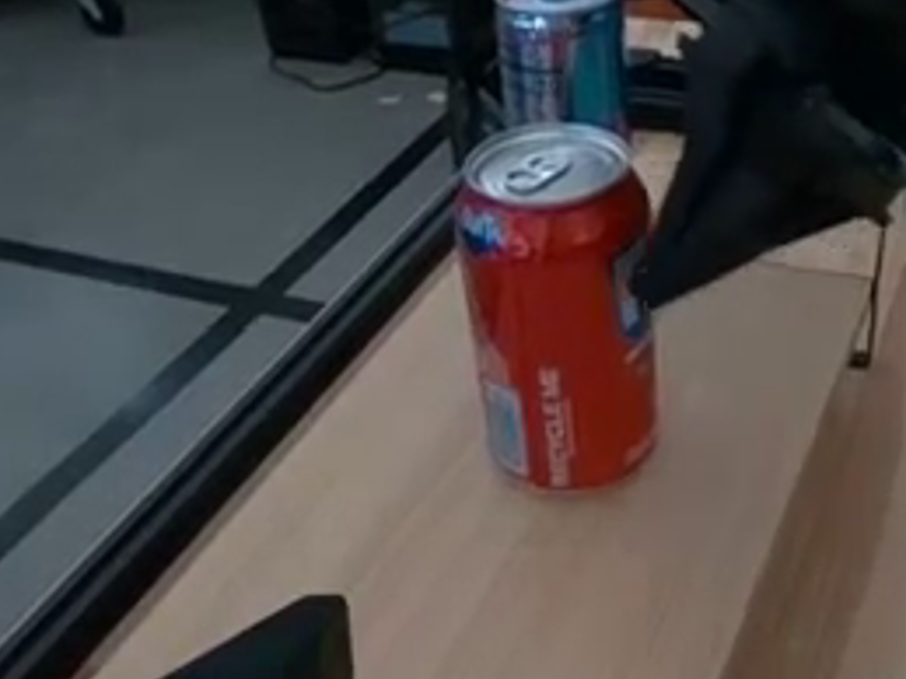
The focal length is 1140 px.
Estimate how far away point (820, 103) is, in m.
0.325
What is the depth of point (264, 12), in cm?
337.4
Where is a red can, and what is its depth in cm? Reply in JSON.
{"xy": [557, 211], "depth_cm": 35.8}
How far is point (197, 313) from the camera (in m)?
2.291
